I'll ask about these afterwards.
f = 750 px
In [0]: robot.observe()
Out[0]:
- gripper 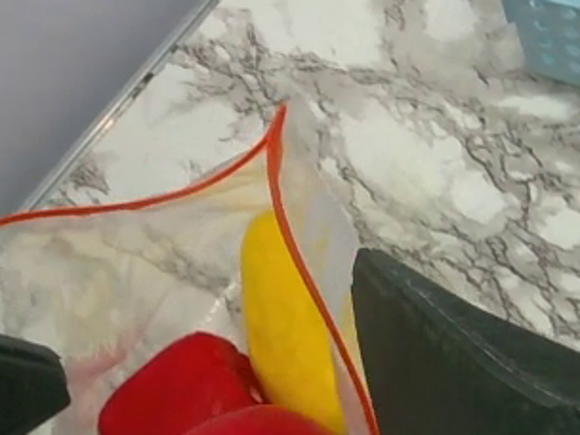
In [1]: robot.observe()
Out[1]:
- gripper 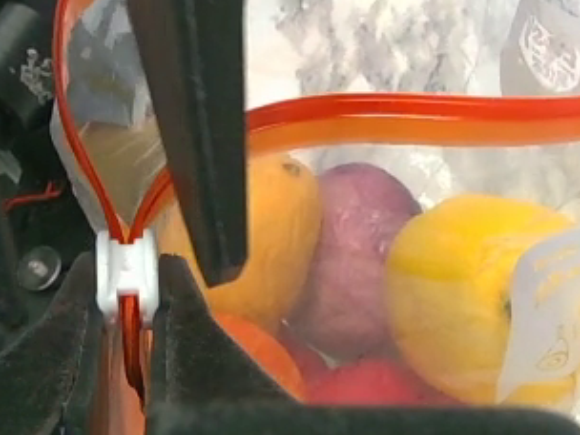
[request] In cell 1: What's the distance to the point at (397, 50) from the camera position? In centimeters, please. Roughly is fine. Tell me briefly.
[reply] The estimated depth of the point at (397, 50) from the camera is 48 cm.
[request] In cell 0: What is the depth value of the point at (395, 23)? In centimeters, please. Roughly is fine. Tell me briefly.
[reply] Along the camera's viewing axis, the point at (395, 23) is 49 cm out.
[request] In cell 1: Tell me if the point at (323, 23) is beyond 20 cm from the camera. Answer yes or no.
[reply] Yes
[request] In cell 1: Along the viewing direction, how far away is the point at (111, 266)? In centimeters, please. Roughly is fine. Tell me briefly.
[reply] The camera sees the point at (111, 266) at a depth of 12 cm.
